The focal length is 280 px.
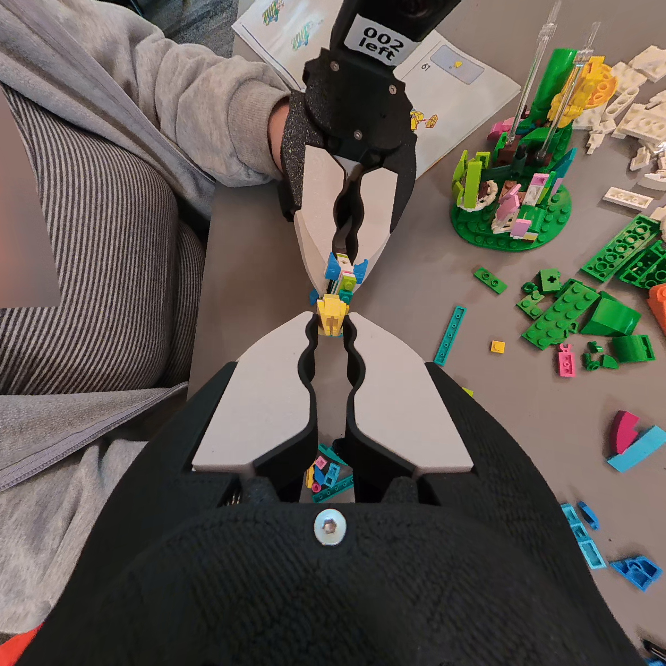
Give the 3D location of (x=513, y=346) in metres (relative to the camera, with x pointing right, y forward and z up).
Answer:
(0.130, 0.201, -0.010)

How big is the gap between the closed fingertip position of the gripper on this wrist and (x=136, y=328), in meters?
0.215

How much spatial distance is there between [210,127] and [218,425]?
30.8 centimetres

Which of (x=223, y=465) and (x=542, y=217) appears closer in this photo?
(x=223, y=465)

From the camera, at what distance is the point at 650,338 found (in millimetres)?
174

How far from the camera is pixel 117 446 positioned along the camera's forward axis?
0.218 meters

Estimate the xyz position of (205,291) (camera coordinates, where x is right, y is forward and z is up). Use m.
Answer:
(-0.149, 0.325, 0.049)

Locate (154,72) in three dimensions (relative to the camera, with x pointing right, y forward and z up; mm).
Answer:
(-179, 281, 262)

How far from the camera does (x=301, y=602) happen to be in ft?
0.136

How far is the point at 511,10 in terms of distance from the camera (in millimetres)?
246

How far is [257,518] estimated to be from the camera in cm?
5.1

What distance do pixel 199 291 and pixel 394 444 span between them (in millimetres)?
332

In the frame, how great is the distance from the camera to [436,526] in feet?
0.164

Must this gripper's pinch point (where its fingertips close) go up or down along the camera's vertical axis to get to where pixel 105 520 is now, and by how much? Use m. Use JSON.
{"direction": "down", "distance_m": 0.045}

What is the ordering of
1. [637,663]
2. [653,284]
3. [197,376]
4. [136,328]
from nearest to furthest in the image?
1. [637,663]
2. [653,284]
3. [136,328]
4. [197,376]

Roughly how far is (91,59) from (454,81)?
31.0 cm

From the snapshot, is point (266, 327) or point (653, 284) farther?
point (266, 327)

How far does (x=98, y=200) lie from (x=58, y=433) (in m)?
0.190

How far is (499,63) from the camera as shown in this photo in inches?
9.52

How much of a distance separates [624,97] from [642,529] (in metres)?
0.282

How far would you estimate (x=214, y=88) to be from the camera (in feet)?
0.829

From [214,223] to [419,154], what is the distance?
0.240 metres

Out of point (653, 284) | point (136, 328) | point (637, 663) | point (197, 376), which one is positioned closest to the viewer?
point (637, 663)

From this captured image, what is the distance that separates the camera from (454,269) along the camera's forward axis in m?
0.226

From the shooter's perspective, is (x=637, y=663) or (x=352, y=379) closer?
(x=637, y=663)

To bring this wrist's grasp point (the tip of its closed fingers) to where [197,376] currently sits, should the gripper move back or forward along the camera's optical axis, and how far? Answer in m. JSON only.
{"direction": "forward", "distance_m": 0.162}

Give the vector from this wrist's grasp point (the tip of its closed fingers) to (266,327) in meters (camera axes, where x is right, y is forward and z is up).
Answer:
(-0.066, 0.138, -0.003)
